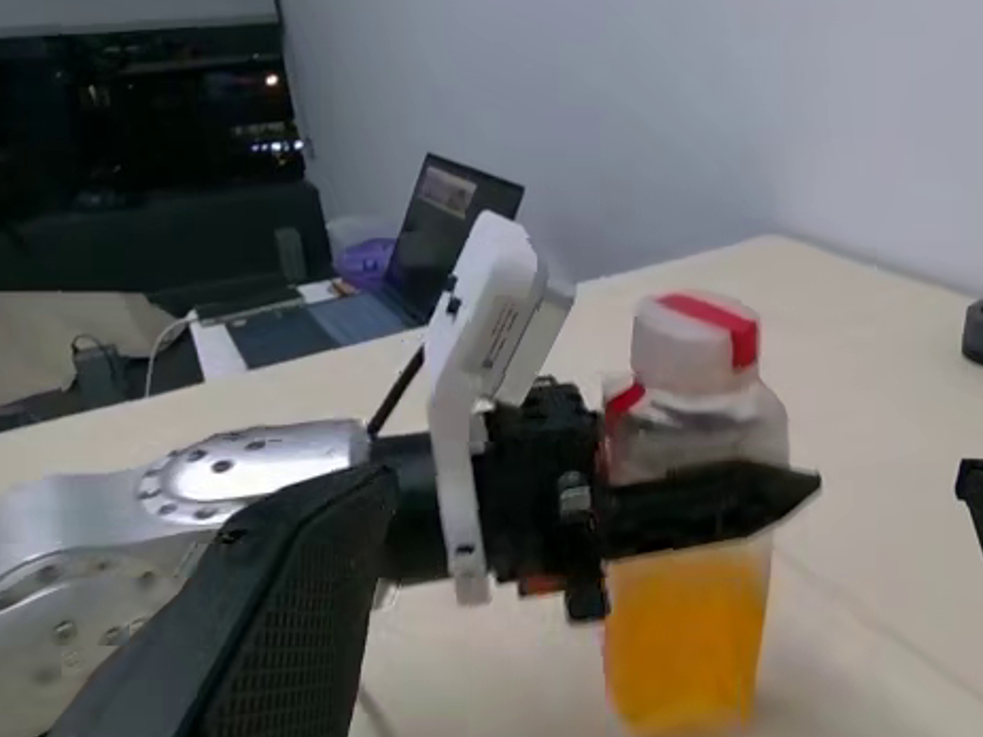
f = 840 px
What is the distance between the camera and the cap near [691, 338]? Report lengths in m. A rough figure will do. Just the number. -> 0.24
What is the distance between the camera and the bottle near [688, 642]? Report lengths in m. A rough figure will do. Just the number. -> 0.30
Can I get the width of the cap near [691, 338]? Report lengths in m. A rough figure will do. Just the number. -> 0.04
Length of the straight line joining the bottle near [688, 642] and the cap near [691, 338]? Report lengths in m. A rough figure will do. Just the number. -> 0.12
